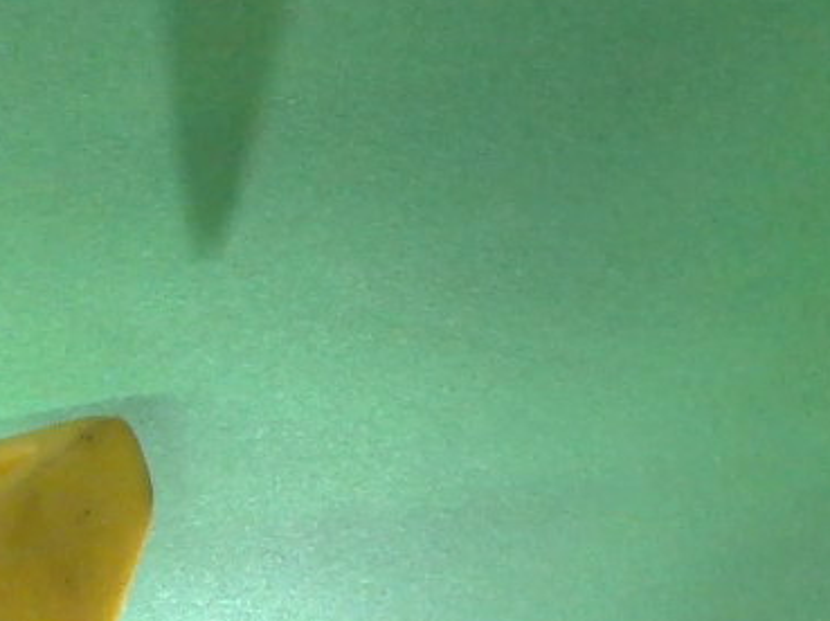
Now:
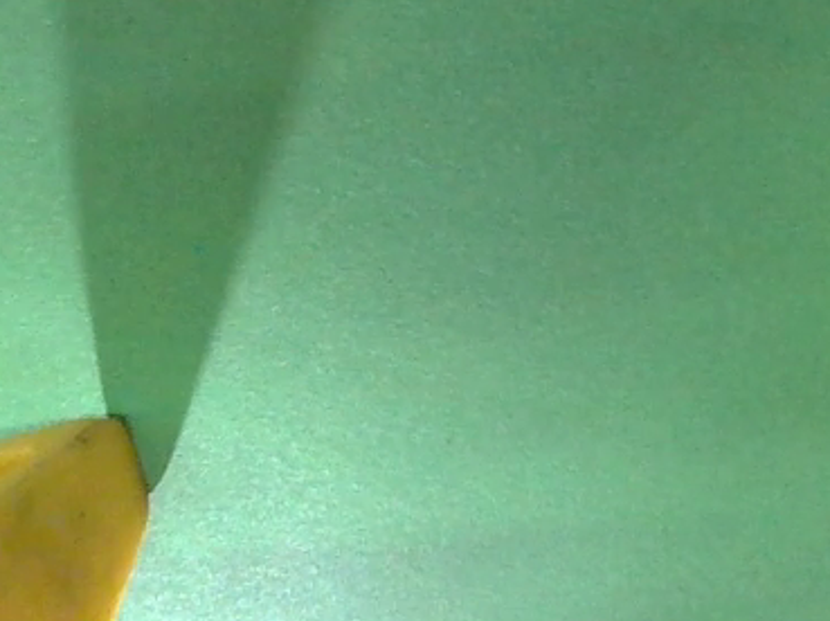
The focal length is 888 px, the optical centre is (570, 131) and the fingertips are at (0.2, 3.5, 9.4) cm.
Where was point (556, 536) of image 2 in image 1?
[561, 500]
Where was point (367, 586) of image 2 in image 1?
[381, 554]
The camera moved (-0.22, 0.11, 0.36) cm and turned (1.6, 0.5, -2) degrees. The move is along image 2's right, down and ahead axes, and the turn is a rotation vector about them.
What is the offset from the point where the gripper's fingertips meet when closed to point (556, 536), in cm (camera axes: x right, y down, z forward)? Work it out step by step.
Same point in image 1: (561, 500)
Lens distortion: small, but there's too little parallax to triangulate reliably
Depth ≈ 9.9 cm
Right of the camera = (x - centre x) · depth / focal length = (556 - 570) · 9.9 / 888 = -0.2 cm
Down from the camera = (y - centre y) · depth / focal length = (536 - 131) · 9.9 / 888 = 4.5 cm
Offset = (right, down, depth) - fingertips = (-0.2, 4.5, 9.9) - (0.2, 3.5, 9.4) = (-0.4, 1.0, 0.5) cm
Between the fingers? maybe
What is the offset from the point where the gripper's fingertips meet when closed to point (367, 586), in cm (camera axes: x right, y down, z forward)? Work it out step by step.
Same point in image 1: (381, 554)
Lens distortion: small
Corrected for the turn = (381, 554) rotated by (-1.6, -0.5, 2) degrees = (355, 579)
Disparity in x = 355 - 367 = -12 px
Pixels from centre = 355 - 570 = -215 px
Depth = (focal length · move right - pixels from centre · move ahead) / disparity = (888 · (-0.22) - (-215) · 0.36) / (-12) = (-195.36 - (-77.4)) / (-12) = -117.96 / (-12) = 9.8 cm
Right of the camera = (x - centre x) · depth / focal length = (367 - 570) · 9.8 / 888 = -2.2 cm
Down from the camera = (y - centre y) · depth / focal length = (586 - 131) · 9.8 / 888 = 5.0 cm
Offset = (right, down, depth) - fingertips = (-2.2, 5.0, 9.8) - (0.2, 3.5, 9.4) = (-2.4, 1.5, 0.4) cm
Between the fingers? maybe
